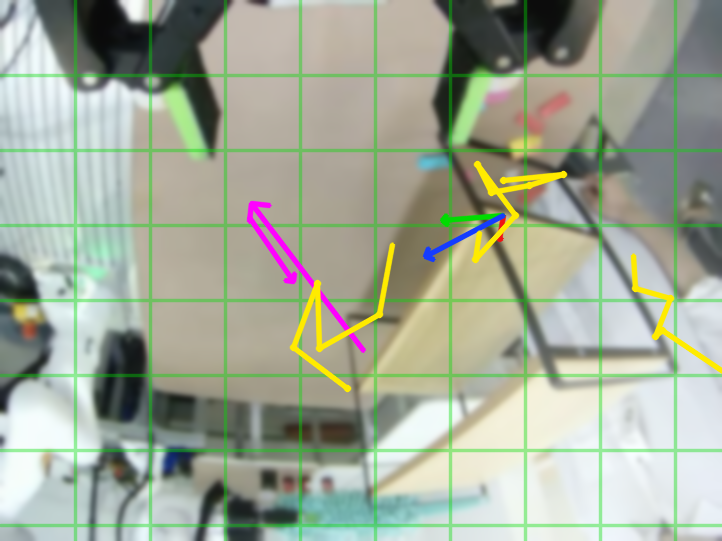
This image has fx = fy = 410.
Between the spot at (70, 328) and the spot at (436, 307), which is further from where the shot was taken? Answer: spot at (70, 328)
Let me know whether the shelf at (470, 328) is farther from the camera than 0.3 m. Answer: Yes
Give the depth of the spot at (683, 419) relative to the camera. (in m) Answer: 0.454
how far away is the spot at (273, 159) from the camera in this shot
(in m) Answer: 0.514
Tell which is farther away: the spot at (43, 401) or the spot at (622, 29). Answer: spot at (43, 401)
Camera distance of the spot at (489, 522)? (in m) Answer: 1.710
